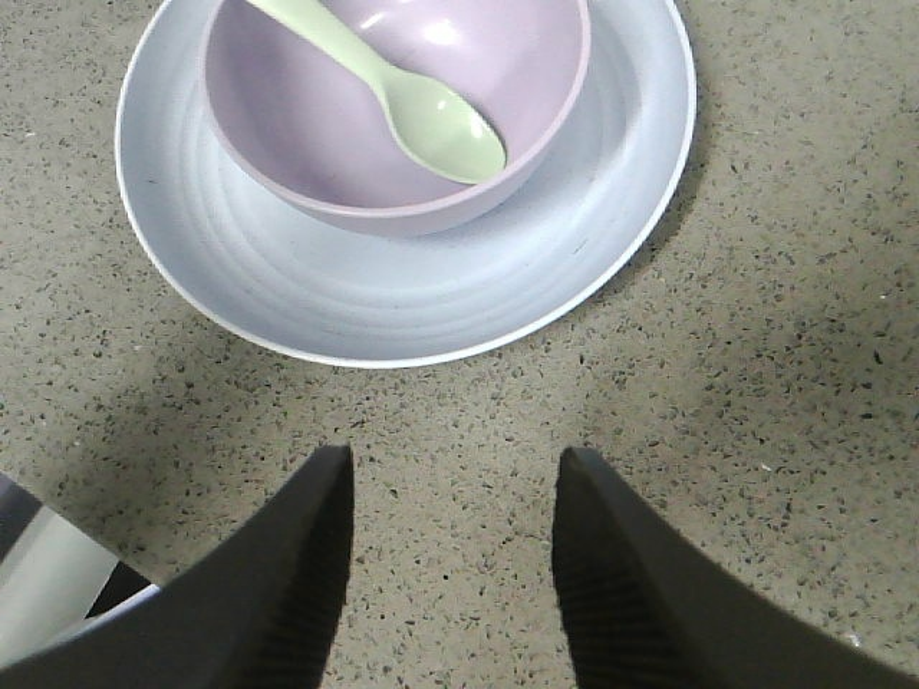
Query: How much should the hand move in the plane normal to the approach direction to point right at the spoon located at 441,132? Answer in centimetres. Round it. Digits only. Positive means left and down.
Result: 1, -4
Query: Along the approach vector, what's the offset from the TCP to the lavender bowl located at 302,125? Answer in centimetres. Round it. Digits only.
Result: 18
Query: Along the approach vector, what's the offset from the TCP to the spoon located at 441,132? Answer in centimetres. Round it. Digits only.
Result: 19
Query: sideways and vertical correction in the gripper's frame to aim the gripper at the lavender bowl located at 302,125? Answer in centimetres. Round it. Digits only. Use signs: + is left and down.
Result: 6, -4
